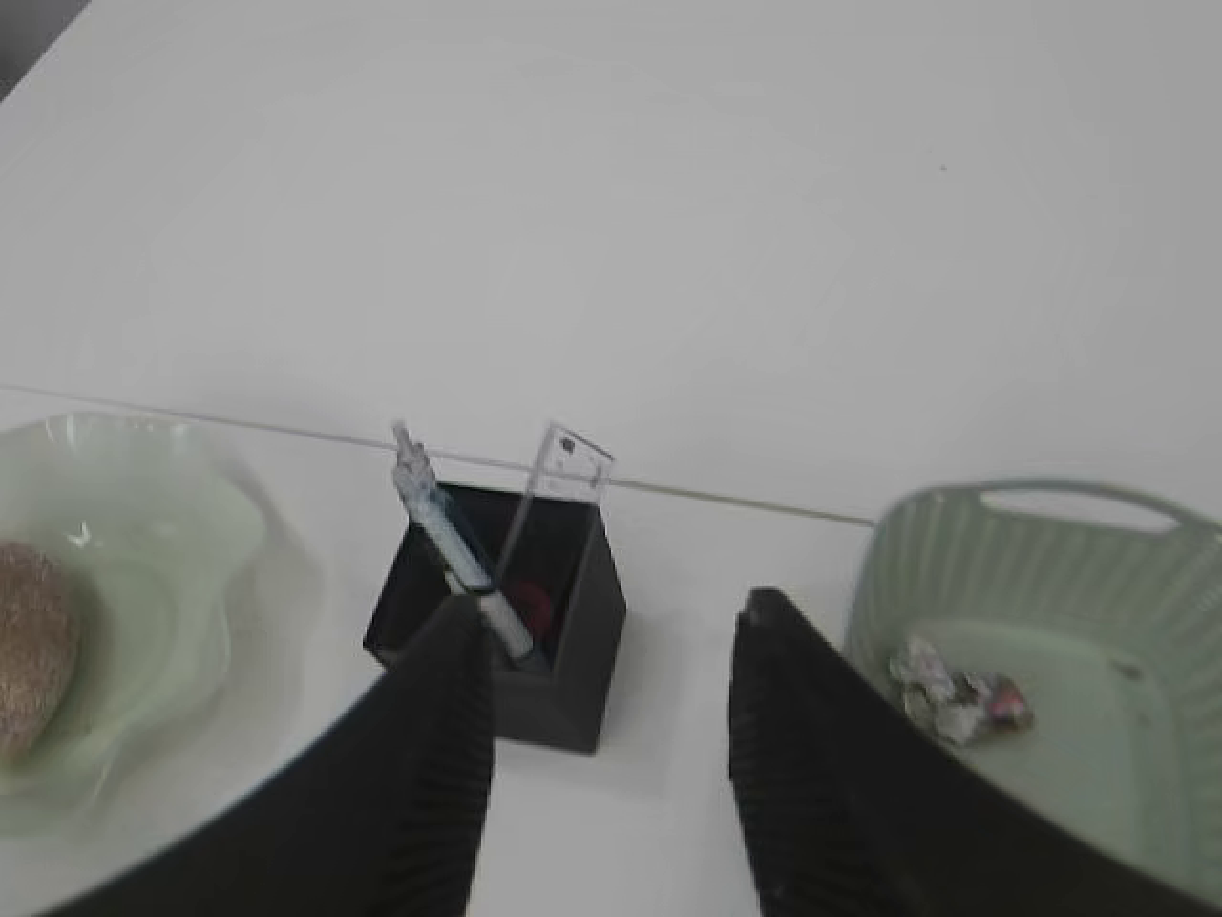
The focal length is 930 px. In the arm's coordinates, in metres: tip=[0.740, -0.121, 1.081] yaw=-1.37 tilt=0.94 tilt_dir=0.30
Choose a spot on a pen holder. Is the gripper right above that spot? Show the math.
Pen holder: pixel (562, 707)
Where the gripper would land: (692, 844)
Gap right in the image ≈ -0.043 m
Gap up in the image ≈ 0.041 m
Image right, in the arm's axes = (cos(yaw), sin(yaw)) = (cos(-1.37), sin(-1.37)) = (0.199, -0.980)
Image up, in the arm's axes = (-sin(yaw), cos(yaw)) = (0.980, 0.199)
Move = gap right × image right + gap up × image up = -0.043 × (0.199, -0.980) + 0.041 × (0.980, 0.199) = (0.032, 0.050) m
Target = tip + move = (0.740, -0.121) + (0.032, 0.050) = (0.772, -0.071) m
Length of the move = √(0.032² + 0.050²) = 0.059 m
Lined up (within 0.02 m)? 0.059 ≥ 0.02, so no
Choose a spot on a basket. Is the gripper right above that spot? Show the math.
Basket: pixel (1100, 616)
Where the gripper would land: (692, 844)
Gap right in the image ≈ 0.178 m
Gap up in the image ≈ 0.083 m
Image right, in the arm's axes = (cos(yaw), sin(yaw)) = (cos(-1.37), sin(-1.37)) = (0.199, -0.980)
Image up, in the arm's axes = (-sin(yaw), cos(yaw)) = (0.980, 0.199)
Move = gap right × image right + gap up × image up = 0.178 × (0.199, -0.980) + 0.083 × (0.980, 0.199) = (0.117, -0.158) m
Target = tip + move = (0.740, -0.121) + (0.117, -0.158) = (0.857, -0.279) m
Length of the move = √(0.117² + (-0.158)²) = 0.197 m
Lined up (within 0.02 m)? 0.197 ≥ 0.02, so no
